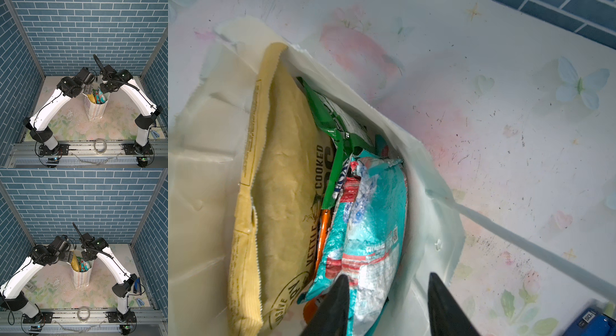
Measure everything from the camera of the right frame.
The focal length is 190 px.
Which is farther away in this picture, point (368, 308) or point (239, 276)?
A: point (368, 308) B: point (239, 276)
A
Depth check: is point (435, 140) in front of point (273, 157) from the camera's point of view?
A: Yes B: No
B
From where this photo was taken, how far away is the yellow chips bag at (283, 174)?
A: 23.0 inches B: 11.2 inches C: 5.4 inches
C
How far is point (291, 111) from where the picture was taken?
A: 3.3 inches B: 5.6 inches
B
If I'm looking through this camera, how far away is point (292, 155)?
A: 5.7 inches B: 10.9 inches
A
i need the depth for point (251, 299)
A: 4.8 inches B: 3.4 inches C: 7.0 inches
A
